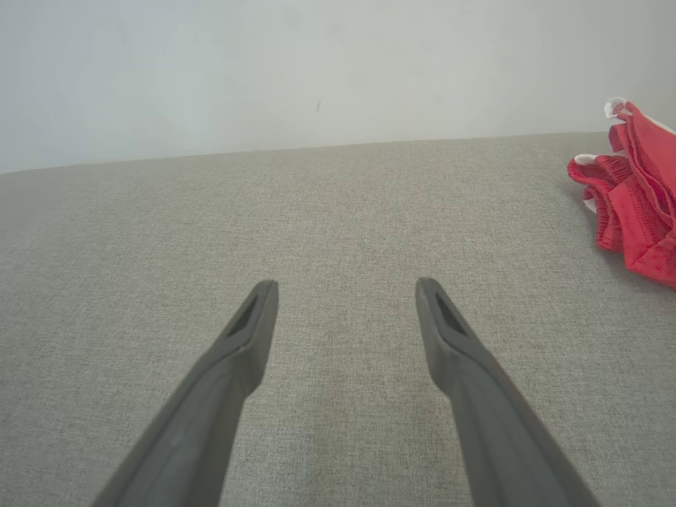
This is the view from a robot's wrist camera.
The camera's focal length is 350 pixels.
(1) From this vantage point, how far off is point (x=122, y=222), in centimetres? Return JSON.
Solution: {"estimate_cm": 33.3}
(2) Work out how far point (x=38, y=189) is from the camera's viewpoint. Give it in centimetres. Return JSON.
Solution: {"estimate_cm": 43.6}
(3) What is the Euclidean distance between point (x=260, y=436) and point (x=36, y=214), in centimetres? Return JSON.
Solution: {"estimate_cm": 37.2}
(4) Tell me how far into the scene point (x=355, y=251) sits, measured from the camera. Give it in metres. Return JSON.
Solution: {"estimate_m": 0.258}
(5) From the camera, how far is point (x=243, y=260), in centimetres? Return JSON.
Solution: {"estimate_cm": 26.6}
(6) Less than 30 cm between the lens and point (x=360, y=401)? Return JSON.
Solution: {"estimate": true}
